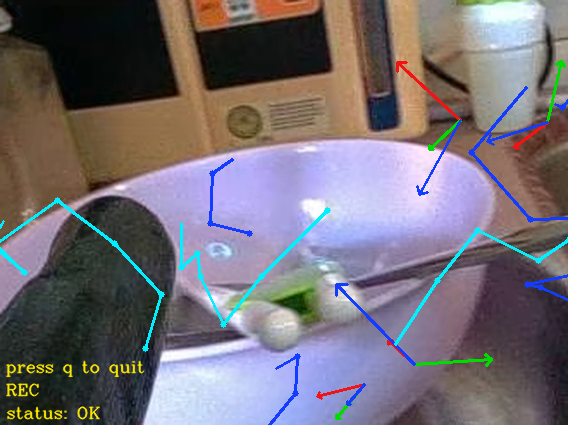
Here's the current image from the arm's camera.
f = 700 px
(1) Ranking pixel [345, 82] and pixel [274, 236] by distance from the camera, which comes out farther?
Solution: Pixel [345, 82].
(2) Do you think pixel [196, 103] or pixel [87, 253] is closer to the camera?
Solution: Pixel [87, 253].
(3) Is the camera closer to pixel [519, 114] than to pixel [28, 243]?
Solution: Nope.
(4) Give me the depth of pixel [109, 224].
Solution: 0.097 m.
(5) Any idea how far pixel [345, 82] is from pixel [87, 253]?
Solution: 0.308 m.
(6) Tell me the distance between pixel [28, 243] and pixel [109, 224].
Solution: 0.137 m.
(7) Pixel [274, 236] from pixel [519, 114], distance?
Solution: 0.241 m.
